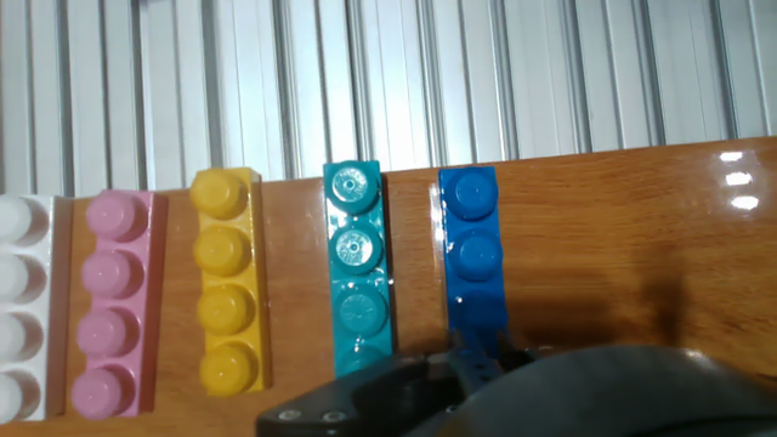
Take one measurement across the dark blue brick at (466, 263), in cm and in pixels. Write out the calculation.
Actual size: about 3.1 cm
Edge pixels: (445, 265), (502, 261)
Size in the image = sqrt((502 - 445)^2 + (265 - 261)^2) = 57 px
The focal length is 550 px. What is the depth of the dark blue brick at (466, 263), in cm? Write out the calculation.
Depth = focal length * actual size / size in the image = 550 * 3.1 / 57 = 29.9 cm
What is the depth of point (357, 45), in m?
0.344
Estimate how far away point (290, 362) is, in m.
0.325
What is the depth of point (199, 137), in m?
0.339
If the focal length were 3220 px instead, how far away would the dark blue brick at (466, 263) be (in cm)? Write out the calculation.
Depth = focal length * actual size / size in the image = 3220 * 3.1 / 57 = 175.1 cm
